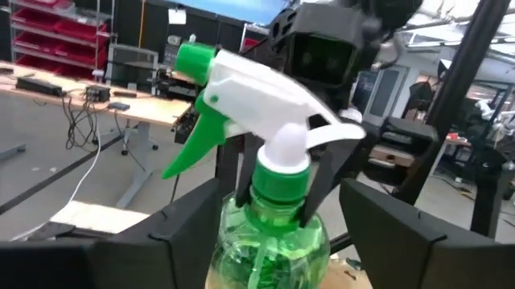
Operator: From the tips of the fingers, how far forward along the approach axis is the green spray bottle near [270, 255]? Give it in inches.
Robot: Approx. 0.7 inches.
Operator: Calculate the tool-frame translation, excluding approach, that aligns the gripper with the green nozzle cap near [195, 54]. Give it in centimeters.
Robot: It's 3.6 centimeters left and 5.4 centimeters up in the gripper's frame.
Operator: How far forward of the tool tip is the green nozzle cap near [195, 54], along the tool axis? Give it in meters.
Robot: The green nozzle cap near [195, 54]: 0.017 meters.
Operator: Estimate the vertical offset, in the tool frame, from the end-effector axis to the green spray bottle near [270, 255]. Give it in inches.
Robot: Move 2.0 inches down.
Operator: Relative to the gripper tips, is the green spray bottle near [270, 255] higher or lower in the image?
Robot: The green spray bottle near [270, 255] is lower in the image.
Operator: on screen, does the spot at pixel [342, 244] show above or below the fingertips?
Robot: The spot at pixel [342, 244] appears below the fingertips in the frame.
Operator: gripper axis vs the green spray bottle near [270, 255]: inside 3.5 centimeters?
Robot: no
